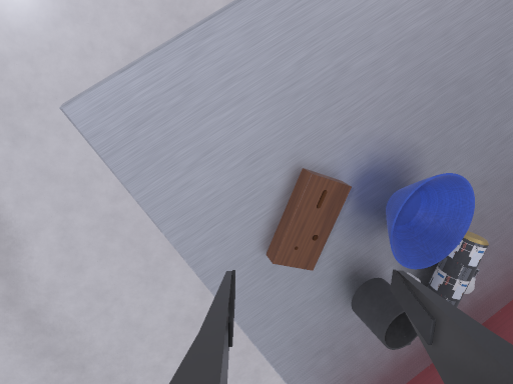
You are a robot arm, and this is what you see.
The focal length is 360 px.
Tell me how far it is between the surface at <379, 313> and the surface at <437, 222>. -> 161mm.
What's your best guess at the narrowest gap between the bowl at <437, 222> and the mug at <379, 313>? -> 55mm.
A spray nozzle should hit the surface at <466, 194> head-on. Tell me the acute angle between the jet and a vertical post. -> 58 deg.
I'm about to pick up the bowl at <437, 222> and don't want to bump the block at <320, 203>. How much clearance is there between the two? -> 64mm.
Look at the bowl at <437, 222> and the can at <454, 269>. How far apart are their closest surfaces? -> 58mm.
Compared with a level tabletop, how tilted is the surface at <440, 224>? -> 55 deg.
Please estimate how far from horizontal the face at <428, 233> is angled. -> 55 deg.
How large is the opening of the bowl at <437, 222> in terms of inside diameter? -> 138mm.
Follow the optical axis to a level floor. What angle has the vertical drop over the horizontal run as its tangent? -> 60 deg.
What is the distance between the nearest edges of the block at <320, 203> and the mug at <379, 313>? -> 122mm.
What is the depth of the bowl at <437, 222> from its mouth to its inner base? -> 57mm.
